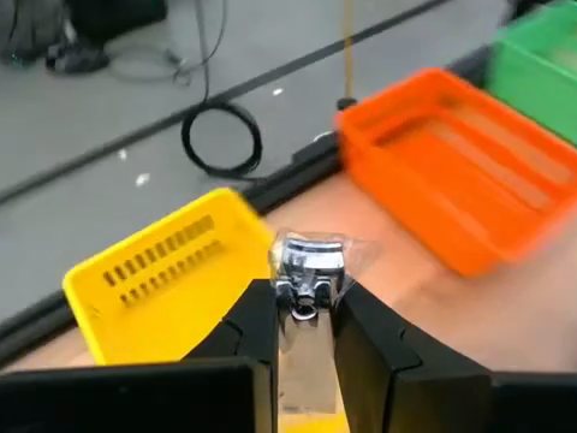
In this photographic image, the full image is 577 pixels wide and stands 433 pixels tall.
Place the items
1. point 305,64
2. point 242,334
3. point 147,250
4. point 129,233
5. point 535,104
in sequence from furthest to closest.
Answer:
point 305,64
point 129,233
point 535,104
point 147,250
point 242,334

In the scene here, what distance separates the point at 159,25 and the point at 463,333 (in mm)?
2317

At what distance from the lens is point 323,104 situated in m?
1.680

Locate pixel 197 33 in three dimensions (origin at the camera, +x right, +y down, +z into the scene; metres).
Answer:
(-0.486, -0.977, 2.055)

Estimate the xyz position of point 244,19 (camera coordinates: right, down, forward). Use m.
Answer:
(-0.239, -1.061, 2.094)

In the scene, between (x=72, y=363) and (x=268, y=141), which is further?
(x=268, y=141)

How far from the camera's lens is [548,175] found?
0.288 meters

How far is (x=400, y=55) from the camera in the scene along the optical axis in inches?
73.43

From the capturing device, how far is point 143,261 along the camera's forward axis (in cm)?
23.9

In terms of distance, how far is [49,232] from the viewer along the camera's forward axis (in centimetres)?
131.9

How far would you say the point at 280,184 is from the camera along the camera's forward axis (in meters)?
0.299

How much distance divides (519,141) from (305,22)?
2023 mm

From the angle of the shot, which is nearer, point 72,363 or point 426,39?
point 72,363

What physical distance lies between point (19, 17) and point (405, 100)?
2451 millimetres

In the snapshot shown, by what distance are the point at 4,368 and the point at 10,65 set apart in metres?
2.264

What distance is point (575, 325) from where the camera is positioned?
0.844 feet

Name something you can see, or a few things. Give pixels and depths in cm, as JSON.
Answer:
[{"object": "yellow tray", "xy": [167, 286], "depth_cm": 26.2}, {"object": "small silvery packet", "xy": [305, 257], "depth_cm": 9.6}]

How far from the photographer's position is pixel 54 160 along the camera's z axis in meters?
1.526
